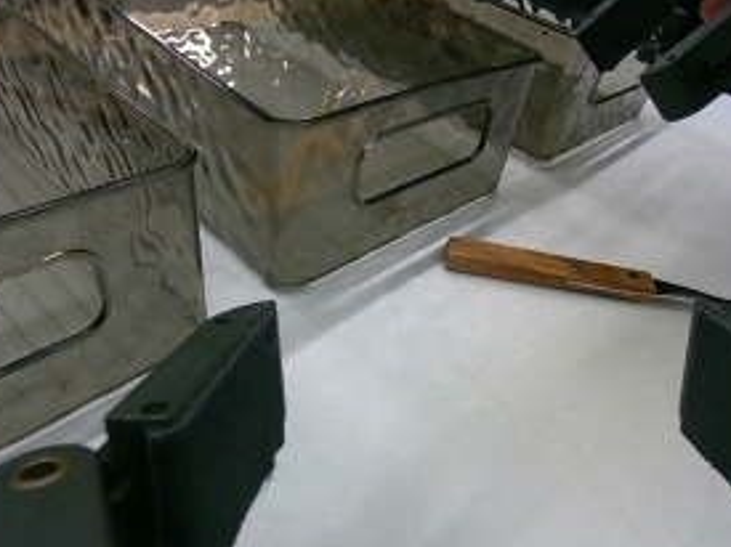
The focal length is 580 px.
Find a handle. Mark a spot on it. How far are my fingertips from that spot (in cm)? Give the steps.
Where the fingertips would meet: pixel (487, 333), depth ≈ 11.4 cm
Handle: pixel (474, 258), depth ≈ 26.2 cm
Forward = object depth - fingertip depth = 26.2 - 11.4 = 14.8 cm
Right of the fingertips ≈ 0.7 cm
Down from the fingertips ≈ -2.4 cm
Total distance = √(forward² + right² + down²) = √(14.8² + 0.7² + (-2.4)²) = 15.0 cm
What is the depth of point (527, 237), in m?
0.30
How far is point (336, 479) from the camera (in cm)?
18.2
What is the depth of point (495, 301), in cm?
25.7
